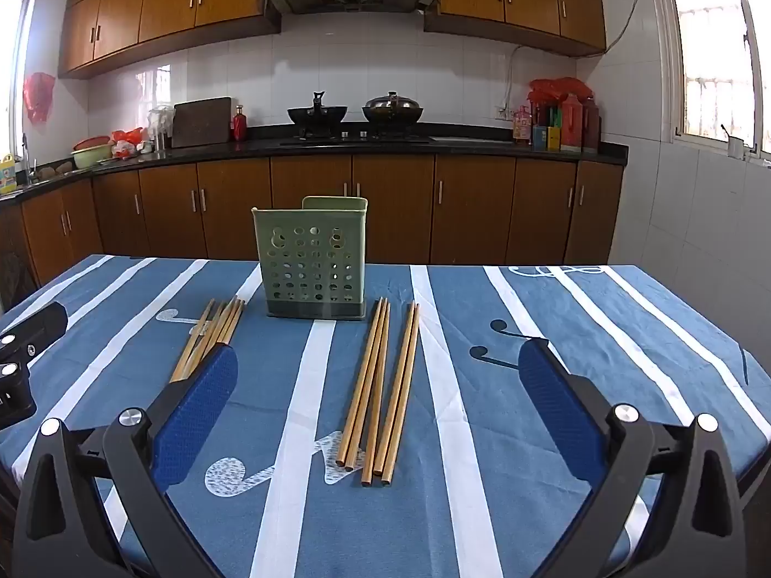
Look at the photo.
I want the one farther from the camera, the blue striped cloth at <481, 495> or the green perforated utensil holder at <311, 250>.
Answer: The green perforated utensil holder is more distant.
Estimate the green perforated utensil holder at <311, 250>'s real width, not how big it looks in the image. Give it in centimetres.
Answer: I'd say 12.8 centimetres.
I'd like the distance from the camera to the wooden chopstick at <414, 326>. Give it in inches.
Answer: Estimated at 15.7 inches.
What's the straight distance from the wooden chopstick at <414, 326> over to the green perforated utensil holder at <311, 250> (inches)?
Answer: I get 6.0 inches.
